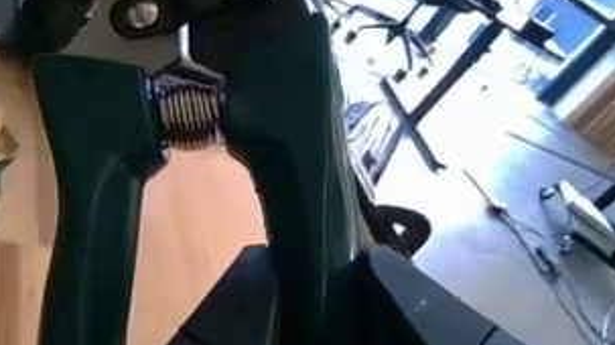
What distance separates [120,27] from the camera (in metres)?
0.131

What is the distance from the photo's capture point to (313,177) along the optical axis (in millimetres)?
102

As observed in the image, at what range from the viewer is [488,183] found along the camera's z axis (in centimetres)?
372.2

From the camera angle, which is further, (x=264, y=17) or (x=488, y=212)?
(x=488, y=212)

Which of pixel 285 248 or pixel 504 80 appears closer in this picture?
pixel 285 248

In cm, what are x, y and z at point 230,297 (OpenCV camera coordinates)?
(-1.0, 1.6, 8.4)

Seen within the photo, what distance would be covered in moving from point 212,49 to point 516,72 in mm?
5551

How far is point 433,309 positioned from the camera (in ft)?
0.270

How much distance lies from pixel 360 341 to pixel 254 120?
4.0cm

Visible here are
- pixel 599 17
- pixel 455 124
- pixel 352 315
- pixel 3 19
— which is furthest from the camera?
pixel 599 17

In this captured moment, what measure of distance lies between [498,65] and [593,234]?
186.8 cm

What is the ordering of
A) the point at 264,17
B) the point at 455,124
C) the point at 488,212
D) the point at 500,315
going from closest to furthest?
the point at 264,17 → the point at 500,315 → the point at 488,212 → the point at 455,124

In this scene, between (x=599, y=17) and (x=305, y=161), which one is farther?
(x=599, y=17)

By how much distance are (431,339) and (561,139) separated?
558.7 cm

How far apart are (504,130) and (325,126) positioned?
4.692m

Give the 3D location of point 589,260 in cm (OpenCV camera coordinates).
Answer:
(156.1, 48.9, 376.7)

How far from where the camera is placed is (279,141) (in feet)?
0.348

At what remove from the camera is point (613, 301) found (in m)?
3.556

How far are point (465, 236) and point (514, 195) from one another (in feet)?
2.811

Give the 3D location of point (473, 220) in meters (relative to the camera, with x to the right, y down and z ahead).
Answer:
(0.807, 0.231, 3.281)

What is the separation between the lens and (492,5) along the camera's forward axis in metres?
2.886

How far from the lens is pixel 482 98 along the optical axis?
15.862 feet

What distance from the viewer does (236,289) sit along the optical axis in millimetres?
88
